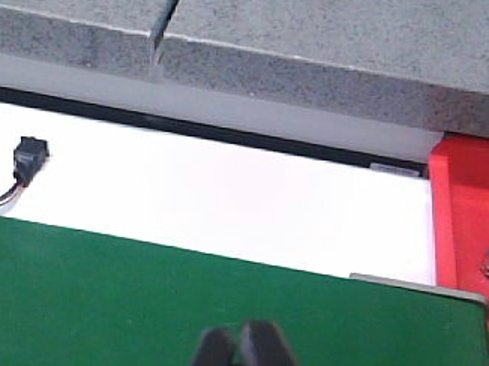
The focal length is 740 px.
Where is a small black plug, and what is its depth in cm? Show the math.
Pixel: (32, 153)
Opposite edges: (15, 179), (40, 139)
Size in pixels = sqrt((40 - 15)^2 + (179 - 139)^2) = 47 px
Real size ≈ 3.6 cm
Depth = focal length * real size / size in pixels = 740 * 3.6 / 47 = 56.7 cm
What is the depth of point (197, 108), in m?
0.58
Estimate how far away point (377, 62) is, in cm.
52.2
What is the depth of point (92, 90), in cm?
59.6
